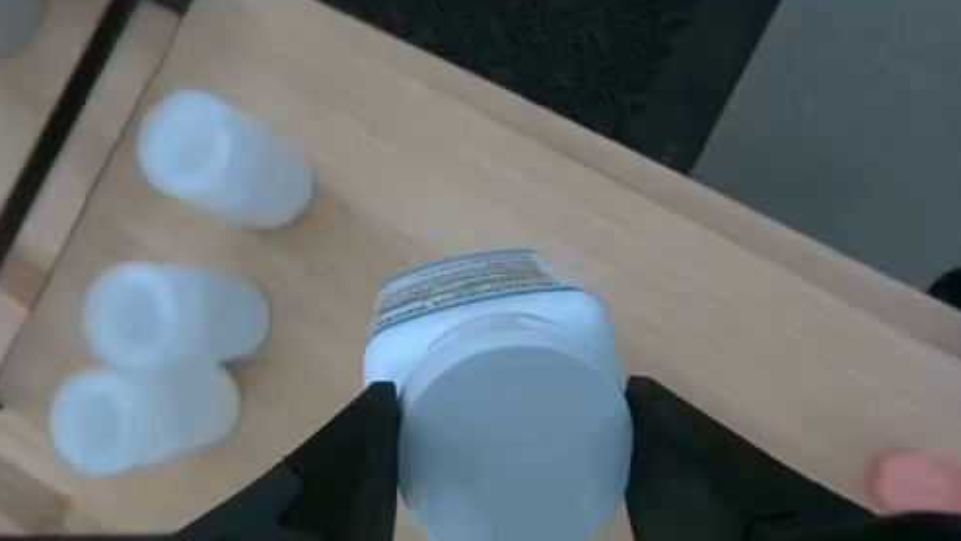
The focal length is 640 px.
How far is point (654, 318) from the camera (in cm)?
21.2
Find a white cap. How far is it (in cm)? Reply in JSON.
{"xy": [516, 417], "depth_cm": 9.6}
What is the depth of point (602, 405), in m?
0.095
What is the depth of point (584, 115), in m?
0.627
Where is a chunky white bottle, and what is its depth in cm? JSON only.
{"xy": [170, 312], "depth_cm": 18.4}
